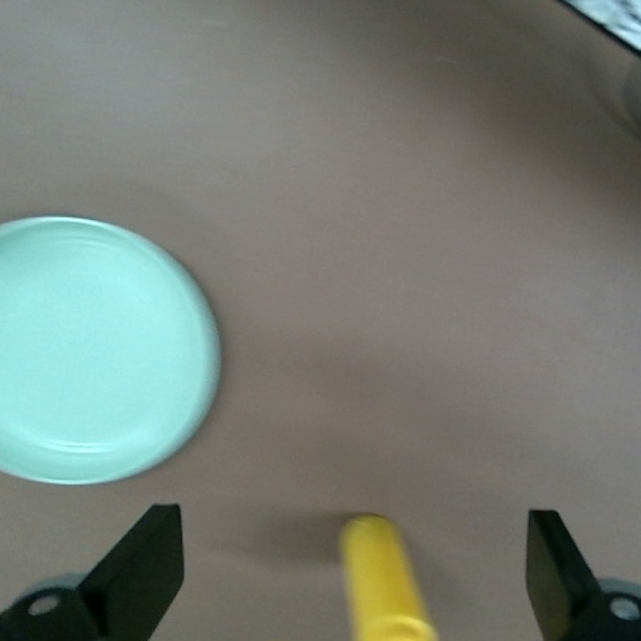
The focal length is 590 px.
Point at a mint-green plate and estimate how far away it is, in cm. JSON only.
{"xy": [66, 342], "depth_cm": 44.2}
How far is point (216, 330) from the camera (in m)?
0.466
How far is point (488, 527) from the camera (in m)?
0.528
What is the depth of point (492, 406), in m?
0.513
